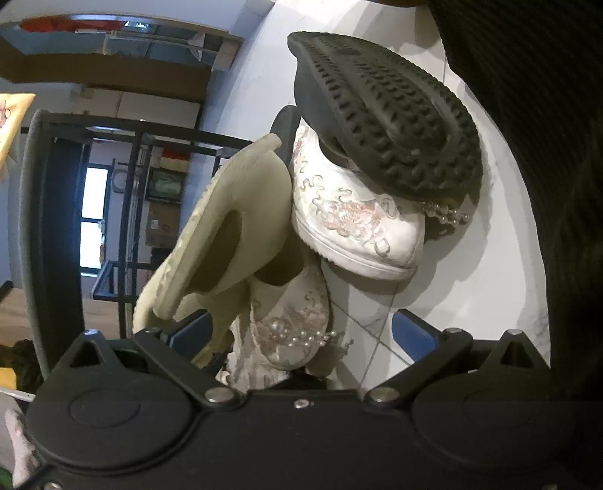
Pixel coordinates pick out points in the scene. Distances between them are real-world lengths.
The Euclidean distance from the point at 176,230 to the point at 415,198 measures two hundred eighty-one centimetres.
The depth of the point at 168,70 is one hundred ninety-nine centimetres.
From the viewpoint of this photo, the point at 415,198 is fourteen centimetres away.
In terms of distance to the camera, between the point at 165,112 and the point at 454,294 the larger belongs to the point at 165,112.
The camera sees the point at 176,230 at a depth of two hundred sixty-three centimetres.
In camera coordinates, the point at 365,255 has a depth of seventeen centimetres.
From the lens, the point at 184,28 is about one hundred centimetres away.
